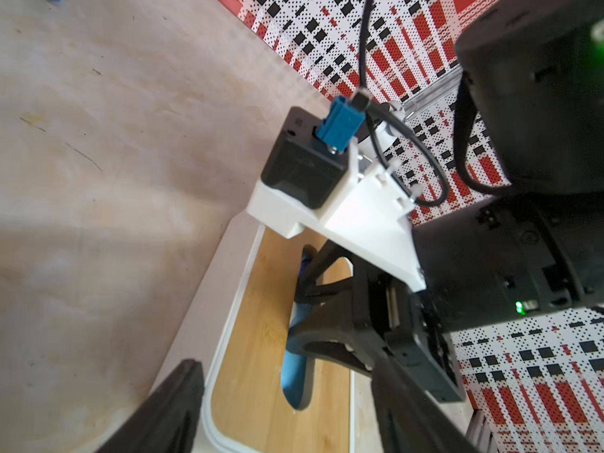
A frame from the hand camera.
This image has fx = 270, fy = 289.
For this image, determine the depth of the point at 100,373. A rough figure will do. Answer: 14 cm
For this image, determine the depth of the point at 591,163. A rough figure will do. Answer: 9 cm
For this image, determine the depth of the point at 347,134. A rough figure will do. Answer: 12 cm
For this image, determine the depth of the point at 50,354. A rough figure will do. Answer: 13 cm
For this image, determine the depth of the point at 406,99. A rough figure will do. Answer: 81 cm
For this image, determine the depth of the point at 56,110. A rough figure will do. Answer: 17 cm
